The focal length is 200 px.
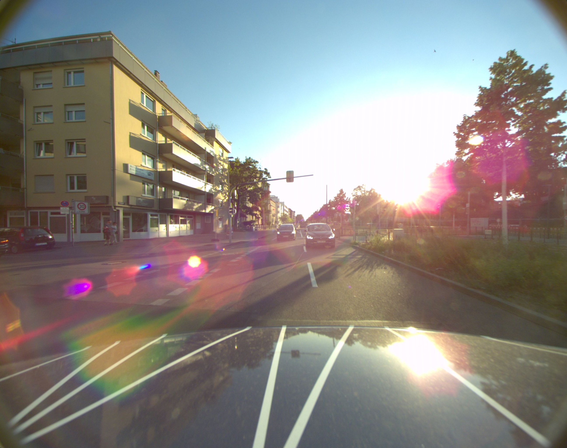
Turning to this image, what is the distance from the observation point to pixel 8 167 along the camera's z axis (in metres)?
15.2

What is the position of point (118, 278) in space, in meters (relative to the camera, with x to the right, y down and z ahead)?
(-5.30, 1.67, 6.35)

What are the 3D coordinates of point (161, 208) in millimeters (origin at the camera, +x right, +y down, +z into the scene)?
(-12288, -1815, 19948)

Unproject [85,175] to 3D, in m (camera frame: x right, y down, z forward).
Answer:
(-15.82, -3.98, 15.79)

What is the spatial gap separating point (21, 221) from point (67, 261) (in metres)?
13.3

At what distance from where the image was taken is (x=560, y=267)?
15.9 ft

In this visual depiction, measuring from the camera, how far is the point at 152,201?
62.3ft

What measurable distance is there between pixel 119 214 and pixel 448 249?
833 inches

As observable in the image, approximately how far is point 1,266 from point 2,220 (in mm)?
15474

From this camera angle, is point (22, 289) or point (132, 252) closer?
point (22, 289)

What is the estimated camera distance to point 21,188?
61.1 feet

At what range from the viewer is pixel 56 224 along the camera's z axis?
53.3 ft

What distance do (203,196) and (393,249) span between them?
78.5ft

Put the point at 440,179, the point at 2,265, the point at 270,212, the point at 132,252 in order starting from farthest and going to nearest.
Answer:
the point at 270,212
the point at 440,179
the point at 132,252
the point at 2,265

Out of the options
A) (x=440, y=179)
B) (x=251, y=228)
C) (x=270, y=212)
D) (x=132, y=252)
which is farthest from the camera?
(x=270, y=212)

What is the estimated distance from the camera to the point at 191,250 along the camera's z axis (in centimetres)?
1364

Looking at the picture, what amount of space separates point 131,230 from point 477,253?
76.7 ft

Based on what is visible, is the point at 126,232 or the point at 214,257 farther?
the point at 126,232

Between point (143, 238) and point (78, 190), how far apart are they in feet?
19.3

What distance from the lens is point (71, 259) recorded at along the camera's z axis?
34.6 ft

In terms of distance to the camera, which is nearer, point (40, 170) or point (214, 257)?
point (214, 257)

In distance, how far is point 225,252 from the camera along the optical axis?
493 inches

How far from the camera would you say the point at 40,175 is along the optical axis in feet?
52.6
